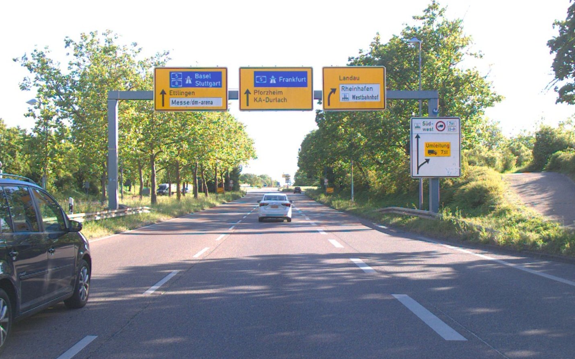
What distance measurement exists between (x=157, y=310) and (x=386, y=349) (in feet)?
10.7

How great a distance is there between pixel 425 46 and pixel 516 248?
20.8 metres

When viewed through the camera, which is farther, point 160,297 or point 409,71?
point 409,71

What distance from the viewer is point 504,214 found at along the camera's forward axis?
74.3ft

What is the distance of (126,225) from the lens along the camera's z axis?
2635cm

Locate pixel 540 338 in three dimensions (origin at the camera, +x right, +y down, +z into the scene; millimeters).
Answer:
(2793, 1674, 7164)

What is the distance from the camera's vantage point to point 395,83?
41.2 m

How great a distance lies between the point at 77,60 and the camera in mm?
37863

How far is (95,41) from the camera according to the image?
39.9m

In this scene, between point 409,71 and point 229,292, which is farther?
point 409,71

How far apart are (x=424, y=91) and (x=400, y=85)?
2128mm

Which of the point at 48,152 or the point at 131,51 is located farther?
the point at 131,51

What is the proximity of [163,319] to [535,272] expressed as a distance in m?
8.64

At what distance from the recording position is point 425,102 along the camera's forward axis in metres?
38.8

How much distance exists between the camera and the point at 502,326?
26.0 ft

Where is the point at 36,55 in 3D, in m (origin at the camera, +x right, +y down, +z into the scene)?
(-14.21, -6.73, 37.20)

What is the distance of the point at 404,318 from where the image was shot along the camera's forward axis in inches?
326

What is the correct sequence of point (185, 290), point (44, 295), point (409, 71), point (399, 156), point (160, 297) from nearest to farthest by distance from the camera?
point (44, 295) → point (160, 297) → point (185, 290) → point (409, 71) → point (399, 156)

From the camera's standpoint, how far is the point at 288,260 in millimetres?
15470

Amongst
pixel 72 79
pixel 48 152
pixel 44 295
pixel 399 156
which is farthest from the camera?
pixel 399 156

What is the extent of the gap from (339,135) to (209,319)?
52.7m

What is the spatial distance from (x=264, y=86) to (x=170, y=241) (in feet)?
39.1

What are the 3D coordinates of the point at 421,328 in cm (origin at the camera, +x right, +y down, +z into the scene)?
(158, 168, 769)
